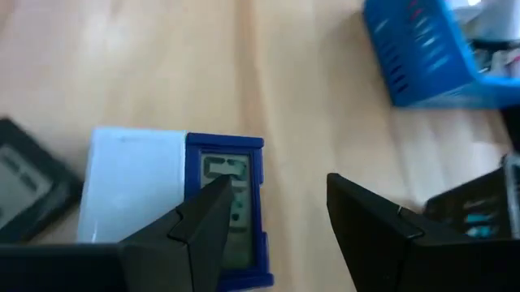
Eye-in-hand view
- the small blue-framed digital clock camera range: 0.11 metres
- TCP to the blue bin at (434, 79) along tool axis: 0.06 metres
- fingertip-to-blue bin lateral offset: 0.09 metres to the right
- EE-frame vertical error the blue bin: 0.04 metres up
